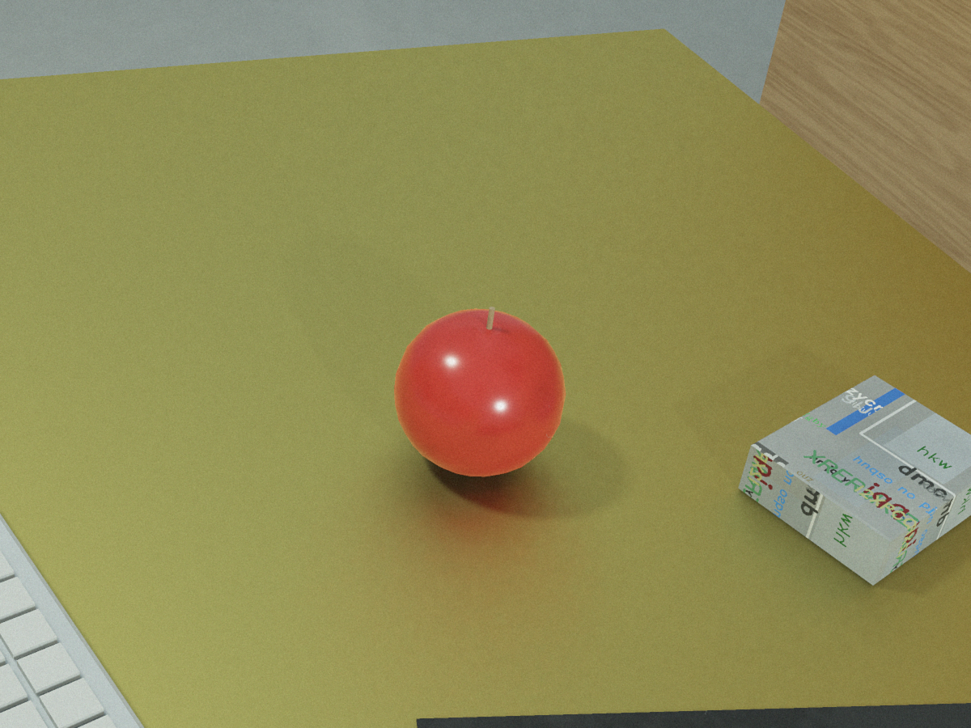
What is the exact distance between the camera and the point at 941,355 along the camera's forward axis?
0.75 m

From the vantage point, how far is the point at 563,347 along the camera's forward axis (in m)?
0.71

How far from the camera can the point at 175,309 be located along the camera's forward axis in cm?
70.1

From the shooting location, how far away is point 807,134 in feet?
3.70

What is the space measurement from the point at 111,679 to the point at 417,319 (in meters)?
0.28

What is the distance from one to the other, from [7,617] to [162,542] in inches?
3.02

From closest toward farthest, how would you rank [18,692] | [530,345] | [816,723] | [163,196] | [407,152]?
1. [18,692]
2. [816,723]
3. [530,345]
4. [163,196]
5. [407,152]

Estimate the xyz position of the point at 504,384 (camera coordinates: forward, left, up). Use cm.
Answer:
(58.3, -0.8, -0.9)

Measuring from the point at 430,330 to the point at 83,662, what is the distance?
0.20 meters

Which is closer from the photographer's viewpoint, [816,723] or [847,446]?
[816,723]

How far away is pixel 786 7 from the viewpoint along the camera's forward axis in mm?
1126

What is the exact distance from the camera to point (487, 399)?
22.88 inches

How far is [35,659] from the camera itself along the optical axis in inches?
19.37

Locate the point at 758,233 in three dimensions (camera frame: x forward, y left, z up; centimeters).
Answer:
(83.5, -16.2, 7.8)

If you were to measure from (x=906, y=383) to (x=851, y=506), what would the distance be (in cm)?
15.2

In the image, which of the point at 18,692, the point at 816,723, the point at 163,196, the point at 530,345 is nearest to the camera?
the point at 18,692

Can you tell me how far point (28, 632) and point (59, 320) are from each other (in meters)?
0.22

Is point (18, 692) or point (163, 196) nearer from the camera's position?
point (18, 692)

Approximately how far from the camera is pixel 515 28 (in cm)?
315.8

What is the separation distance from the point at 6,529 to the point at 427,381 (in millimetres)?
177

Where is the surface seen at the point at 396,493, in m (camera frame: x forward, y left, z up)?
(0.610, 0.038, -0.056)

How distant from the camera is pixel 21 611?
1.676ft
